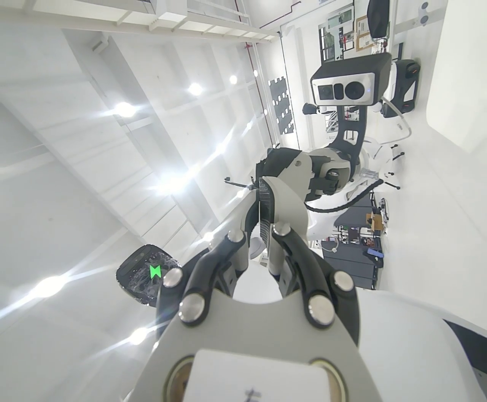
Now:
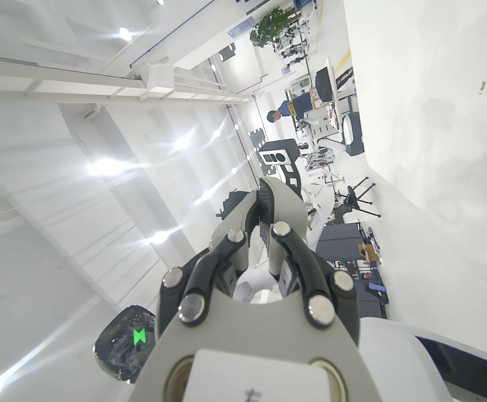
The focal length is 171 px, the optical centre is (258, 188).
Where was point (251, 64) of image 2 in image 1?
out of view
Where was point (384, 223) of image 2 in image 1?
[401, 195]
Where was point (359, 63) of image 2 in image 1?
out of view
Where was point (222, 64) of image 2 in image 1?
out of view
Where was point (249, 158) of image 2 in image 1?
[267, 113]
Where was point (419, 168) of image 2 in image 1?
out of view
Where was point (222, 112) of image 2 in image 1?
[240, 53]
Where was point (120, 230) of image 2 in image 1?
[139, 175]
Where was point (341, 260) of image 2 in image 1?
[345, 225]
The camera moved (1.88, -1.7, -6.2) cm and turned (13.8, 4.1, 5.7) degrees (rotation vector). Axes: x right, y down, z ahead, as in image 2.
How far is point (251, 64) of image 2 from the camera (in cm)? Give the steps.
Match in image 1: out of view, so can't triangulate
Estimated depth ≈ 637.6 cm
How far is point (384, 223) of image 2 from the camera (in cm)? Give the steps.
Match in image 1: (401, 195)
Lens distortion: small
With the camera's turn undone = (401, 195) rotated by (-13.8, -4.1, -5.7) degrees = (387, 222)
Disparity in x = 387 - 384 = 3 px, too small to triangulate
Estimated depth ≈ 278.0 cm
